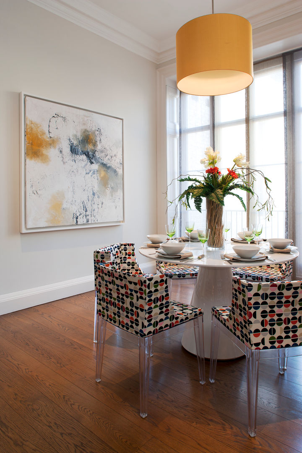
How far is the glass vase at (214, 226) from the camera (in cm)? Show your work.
Opposite edges: (214, 201), (215, 248)
Physical size ≈ 32.5 cm
Apparent size = √((215 − 214)² + (248 − 201)²) = 47 px
Focal length ≈ 320 px
Depth = focal length × physical size ÷ apparent size = 320 × 32.5 ÷ 47 = 221.3 cm
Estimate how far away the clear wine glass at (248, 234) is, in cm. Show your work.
Opposite edges: (245, 228), (249, 244)
Physical size ≈ 11.9 cm
Apparent size = √((249 − 245)² + (244 − 228)²) = 16 px
Depth = focal length × physical size ÷ apparent size = 320 × 11.9 ÷ 16 = 238.0 cm
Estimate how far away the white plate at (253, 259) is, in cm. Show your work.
Opposite edges: (223, 257), (267, 258)
Physical size ≈ 25.0 cm
Apparent size = √((267 − 223)² + (258 − 257)²) = 44 px
Depth = focal length × physical size ÷ apparent size = 320 × 25.0 ÷ 44 = 181.8 cm
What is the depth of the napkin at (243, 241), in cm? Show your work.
Opposite edges: (230, 240), (255, 242)
Physical size ≈ 19.4 cm
Apparent size = √((255 − 230)² + (242 − 240)²) = 25 px
Depth = focal length × physical size ÷ apparent size = 320 × 19.4 ÷ 25 = 248.3 cm
